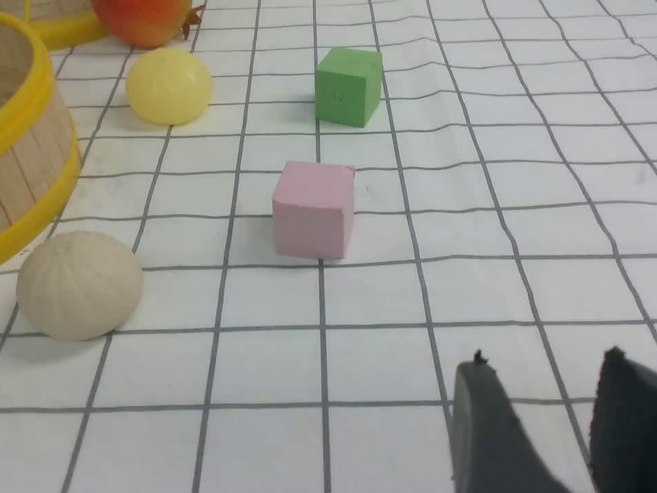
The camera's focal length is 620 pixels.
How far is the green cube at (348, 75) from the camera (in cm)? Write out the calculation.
Real size ≈ 4.6 cm
Edge pixels: (343, 124), (352, 49)
Apparent size = √((352 - 343)² + (124 - 49)²) = 76 px
Depth = focal length × real size / apparent size = 620 × 4.6 / 76 = 37.5 cm
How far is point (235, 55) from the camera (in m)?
0.472
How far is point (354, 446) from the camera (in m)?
0.232
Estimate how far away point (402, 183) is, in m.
0.348
